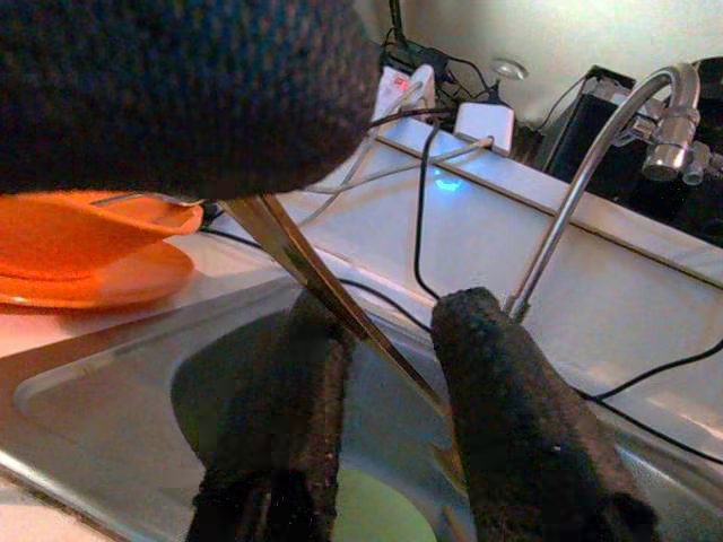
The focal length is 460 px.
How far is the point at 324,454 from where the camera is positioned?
6.1cm

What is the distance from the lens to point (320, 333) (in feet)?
0.26

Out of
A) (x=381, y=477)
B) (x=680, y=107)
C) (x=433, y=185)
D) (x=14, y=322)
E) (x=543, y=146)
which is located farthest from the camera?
(x=543, y=146)

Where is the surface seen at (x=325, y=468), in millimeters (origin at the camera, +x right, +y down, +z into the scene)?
(-5, 27, 60)

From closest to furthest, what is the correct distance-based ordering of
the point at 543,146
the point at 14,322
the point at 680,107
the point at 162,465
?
the point at 162,465
the point at 14,322
the point at 680,107
the point at 543,146

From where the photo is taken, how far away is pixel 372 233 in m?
0.58

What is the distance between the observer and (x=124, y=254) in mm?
264

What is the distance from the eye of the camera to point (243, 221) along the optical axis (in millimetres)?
62

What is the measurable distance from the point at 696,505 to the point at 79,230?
1.800 ft

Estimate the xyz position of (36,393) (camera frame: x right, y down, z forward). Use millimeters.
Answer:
(-129, 51, 178)

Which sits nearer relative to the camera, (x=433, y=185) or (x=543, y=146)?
(x=433, y=185)

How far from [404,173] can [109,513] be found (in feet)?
1.59

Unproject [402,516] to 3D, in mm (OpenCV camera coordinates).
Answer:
(42, 257, 460)

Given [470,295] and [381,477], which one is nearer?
[470,295]

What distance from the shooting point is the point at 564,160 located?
619mm

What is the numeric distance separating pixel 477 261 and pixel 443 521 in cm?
29.7

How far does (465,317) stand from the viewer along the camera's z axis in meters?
0.08

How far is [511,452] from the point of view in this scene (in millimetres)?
60

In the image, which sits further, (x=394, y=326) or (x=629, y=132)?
(x=394, y=326)

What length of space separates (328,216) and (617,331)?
1.274 ft

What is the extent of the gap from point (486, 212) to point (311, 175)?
54.4cm

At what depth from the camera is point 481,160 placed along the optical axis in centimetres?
53.7

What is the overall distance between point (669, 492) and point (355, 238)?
0.43 meters
